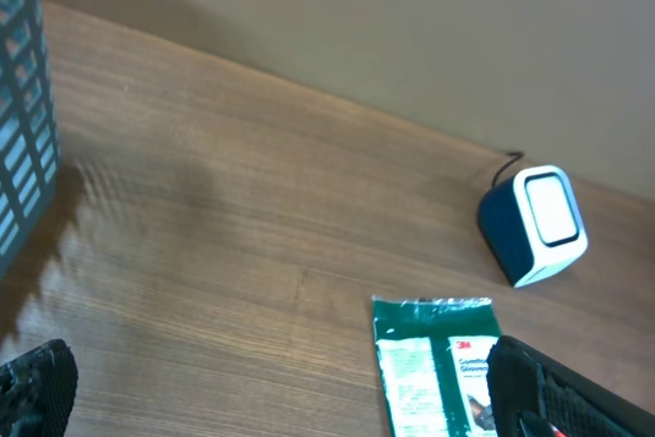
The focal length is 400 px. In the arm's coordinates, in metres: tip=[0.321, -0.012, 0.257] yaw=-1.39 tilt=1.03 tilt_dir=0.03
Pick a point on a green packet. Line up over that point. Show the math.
Green packet: at (436, 366)
Spot straight below the gripper: (198, 433)
Gap right in the picture ~ 0.218 m
Gap up in the picture ~ 0.061 m
Picture right, in the arm's axes = (cos(yaw), sin(yaw)) = (cos(-1.39), sin(-1.39)) = (0.180, -0.984)
Picture up, in the arm's axes = (-sin(yaw), cos(yaw)) = (0.984, 0.180)
Move = gap right * picture right + gap up * picture up = 0.218 * (0.180, -0.984) + 0.061 * (0.984, 0.180) = (0.099, -0.204) m
Goal = tip + move = (0.321, -0.012) + (0.099, -0.204) = (0.420, -0.216) m
Distance to move = sqrt(0.099**2 + (-0.204)**2) = 0.227 m
Already lined up (within 0.02 m)? 0.227 >= 0.02, so no
